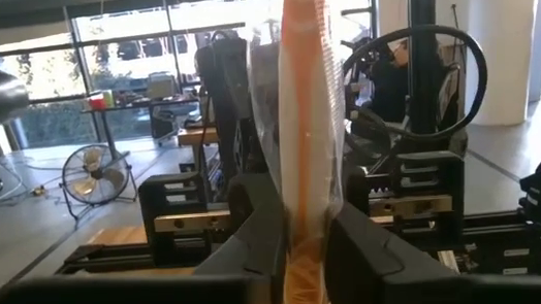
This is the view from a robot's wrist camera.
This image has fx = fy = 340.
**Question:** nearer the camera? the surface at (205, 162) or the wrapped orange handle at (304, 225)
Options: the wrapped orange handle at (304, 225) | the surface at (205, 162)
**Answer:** the wrapped orange handle at (304, 225)

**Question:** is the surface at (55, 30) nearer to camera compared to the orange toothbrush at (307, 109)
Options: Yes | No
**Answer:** No

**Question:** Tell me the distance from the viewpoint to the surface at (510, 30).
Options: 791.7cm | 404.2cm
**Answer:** 404.2cm

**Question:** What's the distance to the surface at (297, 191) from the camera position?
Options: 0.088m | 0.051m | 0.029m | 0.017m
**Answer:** 0.088m

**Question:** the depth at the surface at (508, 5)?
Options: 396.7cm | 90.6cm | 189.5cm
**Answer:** 396.7cm

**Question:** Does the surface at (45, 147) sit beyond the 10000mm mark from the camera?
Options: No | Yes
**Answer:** No

